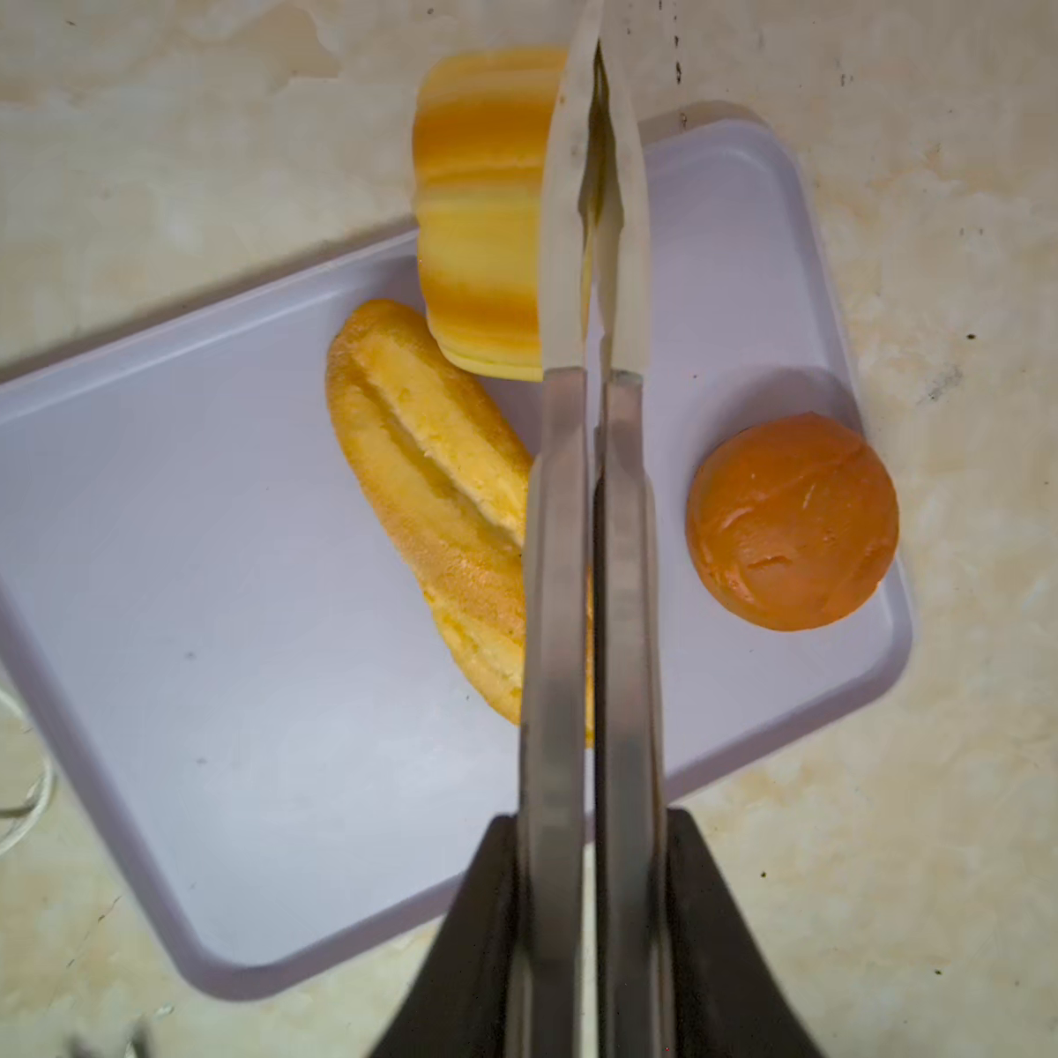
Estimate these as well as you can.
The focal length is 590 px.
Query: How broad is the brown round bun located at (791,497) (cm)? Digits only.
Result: 9
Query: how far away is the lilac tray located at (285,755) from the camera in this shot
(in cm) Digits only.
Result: 27
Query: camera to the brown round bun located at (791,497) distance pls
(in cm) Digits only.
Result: 24
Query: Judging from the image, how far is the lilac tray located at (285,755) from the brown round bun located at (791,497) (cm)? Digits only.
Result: 25
